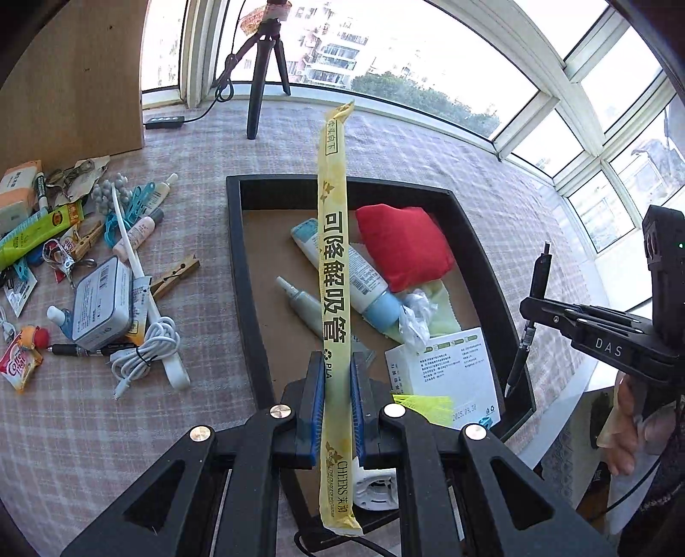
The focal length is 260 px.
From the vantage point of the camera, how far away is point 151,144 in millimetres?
265

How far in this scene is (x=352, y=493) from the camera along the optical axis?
9.8 centimetres

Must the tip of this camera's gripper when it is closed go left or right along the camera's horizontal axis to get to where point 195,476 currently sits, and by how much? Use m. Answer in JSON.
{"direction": "left", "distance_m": 0.035}

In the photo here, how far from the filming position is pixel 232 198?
0.22 m

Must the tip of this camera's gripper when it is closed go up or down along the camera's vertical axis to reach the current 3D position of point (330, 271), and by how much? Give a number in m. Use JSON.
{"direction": "up", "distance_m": 0.043}

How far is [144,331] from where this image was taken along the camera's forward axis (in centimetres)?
16.5

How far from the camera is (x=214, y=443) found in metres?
0.06

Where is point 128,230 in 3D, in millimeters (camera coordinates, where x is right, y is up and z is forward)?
(-216, 62, 201)

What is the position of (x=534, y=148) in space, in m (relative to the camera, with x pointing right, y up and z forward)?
(0.780, 0.565, 0.714)

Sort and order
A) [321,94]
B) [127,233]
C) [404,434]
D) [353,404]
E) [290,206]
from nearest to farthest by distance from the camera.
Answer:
[404,434] → [353,404] → [127,233] → [290,206] → [321,94]

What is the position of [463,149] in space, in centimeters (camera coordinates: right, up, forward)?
(33.1, 37.6, 57.1)

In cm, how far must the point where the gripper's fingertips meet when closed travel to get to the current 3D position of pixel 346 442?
4.3

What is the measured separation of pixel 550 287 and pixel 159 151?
0.79 m

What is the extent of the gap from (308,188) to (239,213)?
89 millimetres

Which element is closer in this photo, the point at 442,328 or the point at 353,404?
the point at 353,404

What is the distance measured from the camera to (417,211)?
0.31m

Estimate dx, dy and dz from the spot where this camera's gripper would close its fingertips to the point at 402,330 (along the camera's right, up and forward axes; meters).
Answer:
(0.057, 0.000, 0.096)

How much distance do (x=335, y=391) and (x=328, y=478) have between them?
45 millimetres

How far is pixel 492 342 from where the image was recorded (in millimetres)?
309

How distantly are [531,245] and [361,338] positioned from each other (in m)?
0.52

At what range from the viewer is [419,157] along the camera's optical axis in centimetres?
45.6

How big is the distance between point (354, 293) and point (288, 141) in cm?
26.5

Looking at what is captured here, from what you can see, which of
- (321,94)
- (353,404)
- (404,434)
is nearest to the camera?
(404,434)

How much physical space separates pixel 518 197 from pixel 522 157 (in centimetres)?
37.2

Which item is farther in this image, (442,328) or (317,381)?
(442,328)

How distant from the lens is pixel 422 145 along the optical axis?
48.6 cm

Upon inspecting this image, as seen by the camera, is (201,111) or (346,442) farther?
(201,111)
